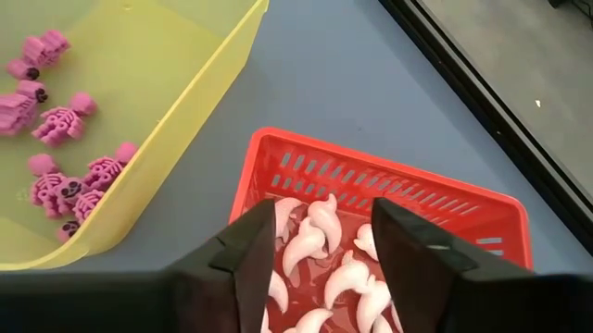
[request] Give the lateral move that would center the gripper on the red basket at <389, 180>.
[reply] 1.6 inches right
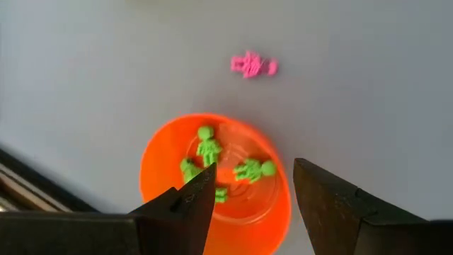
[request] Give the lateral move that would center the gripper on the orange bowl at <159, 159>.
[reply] 2.5 inches left
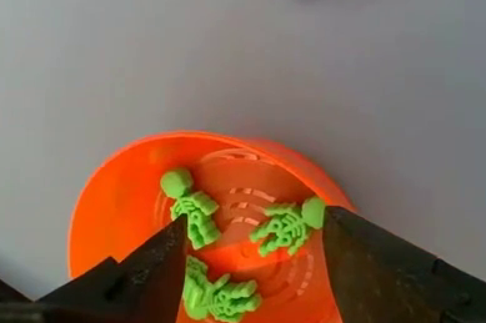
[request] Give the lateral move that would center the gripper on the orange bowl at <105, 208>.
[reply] 2.0 inches left
